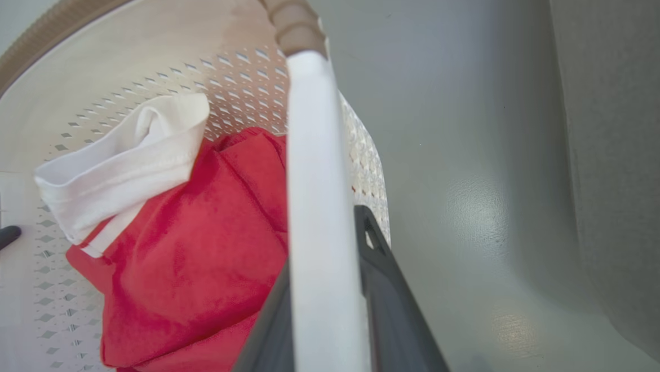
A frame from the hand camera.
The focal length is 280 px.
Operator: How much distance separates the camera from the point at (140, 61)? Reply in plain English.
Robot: The camera is separated from the point at (140, 61) by 0.141 metres.
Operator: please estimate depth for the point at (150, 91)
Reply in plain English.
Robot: From the lens, the point at (150, 91) is about 0.155 metres away.
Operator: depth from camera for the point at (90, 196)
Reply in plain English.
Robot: The distance between the camera and the point at (90, 196) comes out to 0.148 metres.
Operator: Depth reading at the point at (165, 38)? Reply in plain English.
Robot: From the lens, the point at (165, 38) is about 0.132 metres away.
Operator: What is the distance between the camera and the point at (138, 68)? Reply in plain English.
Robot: Along the camera's viewing axis, the point at (138, 68) is 0.144 metres out.
